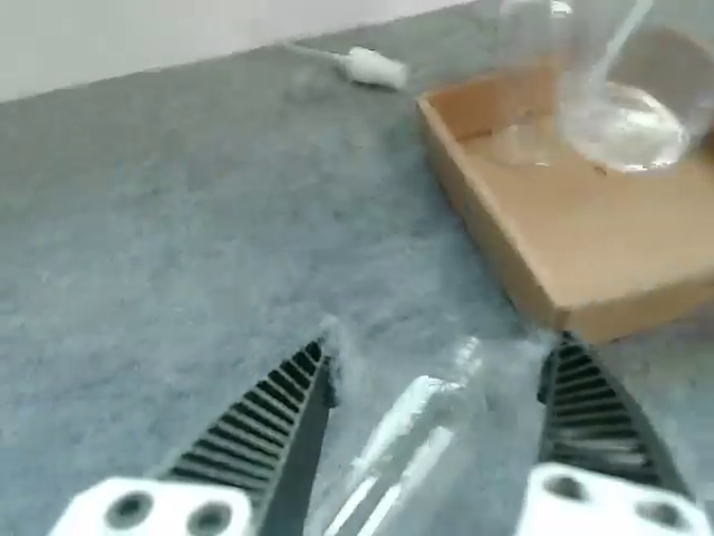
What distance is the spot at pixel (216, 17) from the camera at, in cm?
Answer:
Roughly 40.5 cm
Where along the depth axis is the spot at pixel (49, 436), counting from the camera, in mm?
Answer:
Roughly 239 mm
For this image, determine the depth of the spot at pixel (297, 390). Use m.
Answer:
Roughly 0.109 m
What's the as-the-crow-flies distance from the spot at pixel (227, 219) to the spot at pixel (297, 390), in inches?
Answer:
Roughly 8.5 in
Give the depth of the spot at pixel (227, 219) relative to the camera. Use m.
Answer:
Roughly 0.306 m
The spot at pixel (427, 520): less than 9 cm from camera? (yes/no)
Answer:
No
